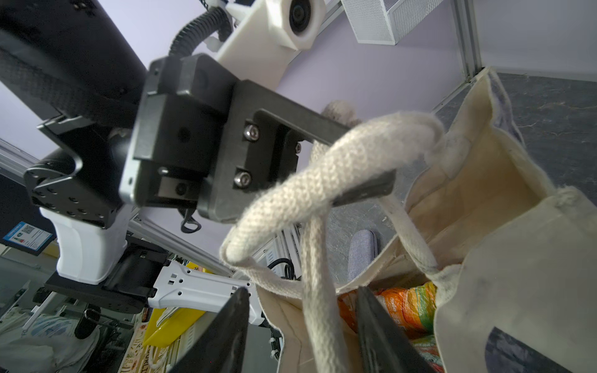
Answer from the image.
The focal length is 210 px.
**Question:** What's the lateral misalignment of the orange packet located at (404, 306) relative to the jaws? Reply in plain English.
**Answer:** Taken left-right from the claw, the orange packet located at (404, 306) is located 13.5 cm to the right.

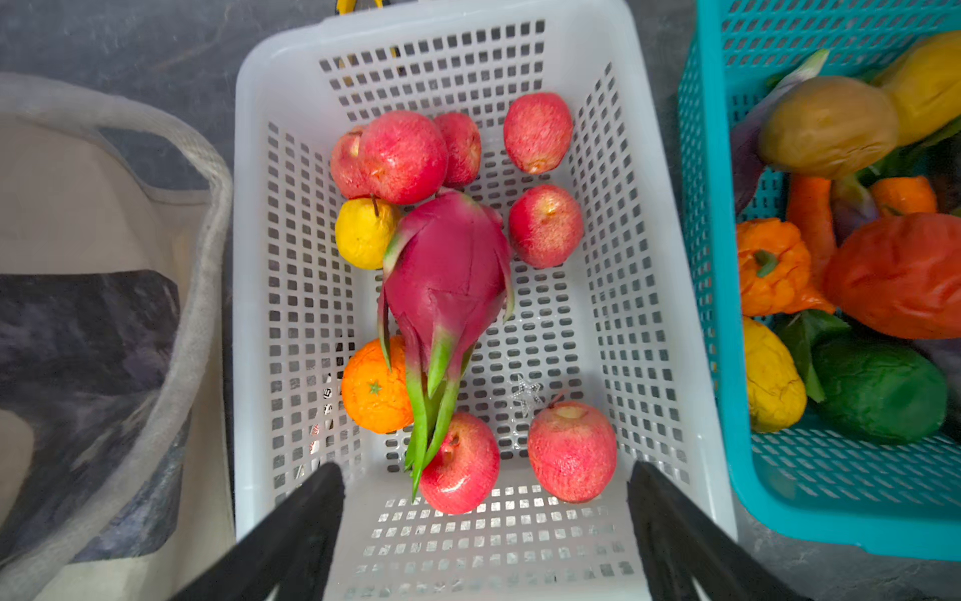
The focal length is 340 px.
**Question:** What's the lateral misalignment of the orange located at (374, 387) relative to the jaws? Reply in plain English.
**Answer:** Taken left-right from the claw, the orange located at (374, 387) is located 7.5 cm to the left.

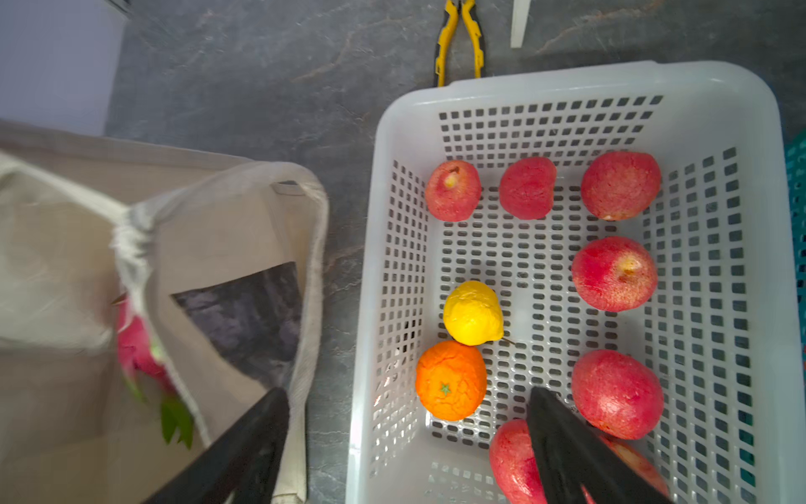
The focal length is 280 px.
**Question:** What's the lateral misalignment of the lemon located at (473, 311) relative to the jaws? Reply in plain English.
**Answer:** Taken left-right from the claw, the lemon located at (473, 311) is located 6.0 cm to the right.

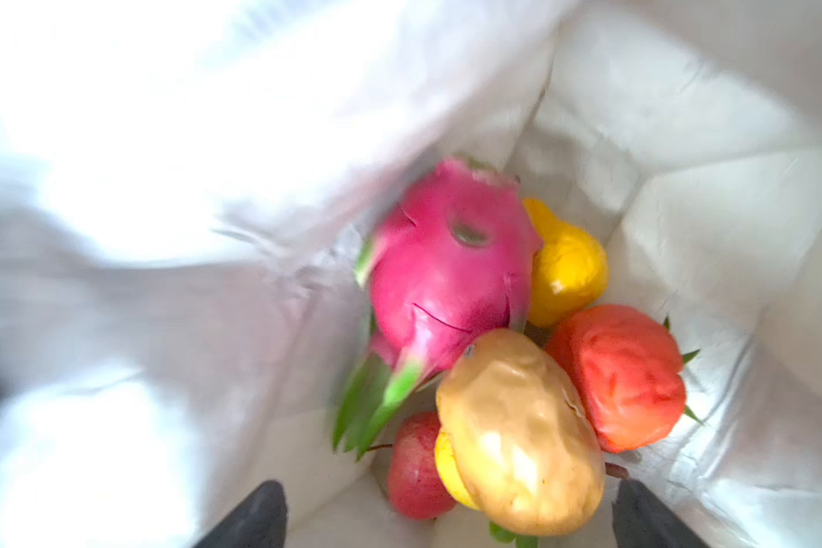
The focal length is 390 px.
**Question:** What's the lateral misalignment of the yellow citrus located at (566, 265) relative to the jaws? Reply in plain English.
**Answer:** Taken left-right from the claw, the yellow citrus located at (566, 265) is located 6.9 cm to the right.

